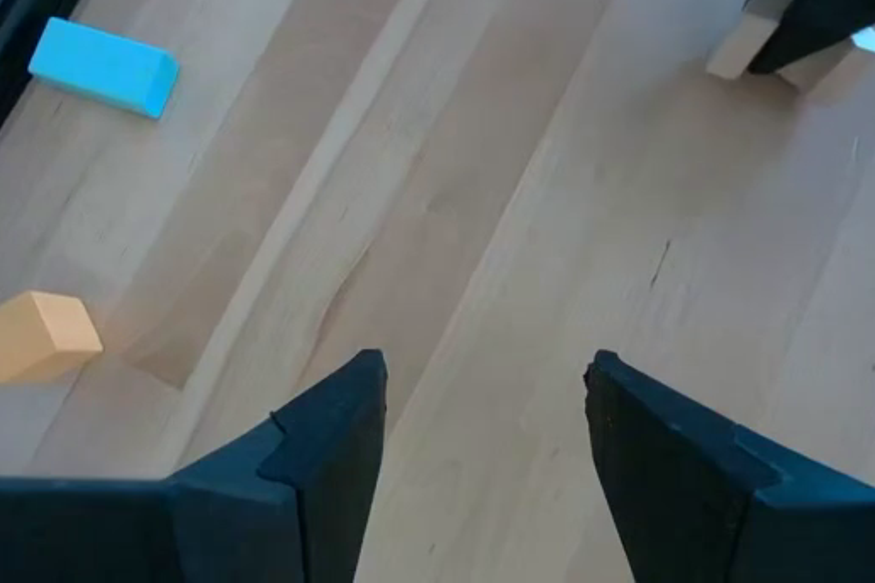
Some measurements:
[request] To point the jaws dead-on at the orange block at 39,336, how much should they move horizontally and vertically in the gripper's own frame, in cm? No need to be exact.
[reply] 17 to the left; 4 down
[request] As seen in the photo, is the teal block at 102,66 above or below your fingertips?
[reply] above
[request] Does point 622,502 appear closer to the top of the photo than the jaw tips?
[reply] no
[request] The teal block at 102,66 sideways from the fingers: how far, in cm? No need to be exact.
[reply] 17 to the left
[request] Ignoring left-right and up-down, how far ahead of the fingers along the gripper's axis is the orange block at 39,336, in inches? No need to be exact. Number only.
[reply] 4
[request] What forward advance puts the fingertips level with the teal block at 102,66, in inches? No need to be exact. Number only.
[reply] 7
